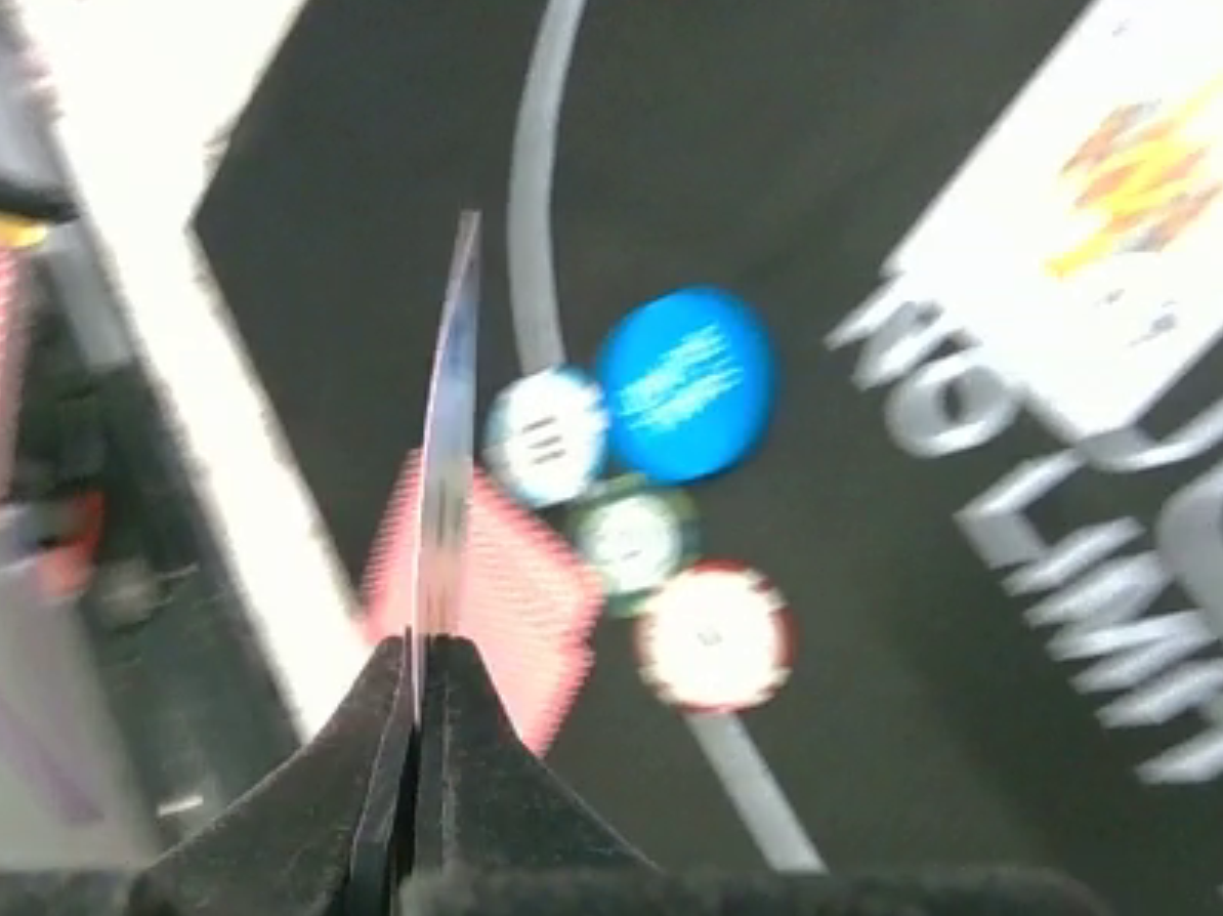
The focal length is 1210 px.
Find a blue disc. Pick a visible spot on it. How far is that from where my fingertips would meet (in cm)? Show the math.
Where the fingertips would meet: at (435, 665), depth ≈ 14.9 cm
Blue disc: at (689, 367), depth ≈ 32.3 cm
Forward = object depth - fingertip depth = 32.3 - 14.9 = 17.4 cm
Right of the fingertips ≈ 6.1 cm
Down from the fingertips ≈ -5.7 cm
Distance = sqrt(forward^2 + right^2 + down^2) = sqrt(17.4^2 + 6.1^2 + (-5.7)^2) = 19.3 cm
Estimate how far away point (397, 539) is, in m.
0.424
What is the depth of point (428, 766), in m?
0.101
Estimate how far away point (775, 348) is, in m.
0.309
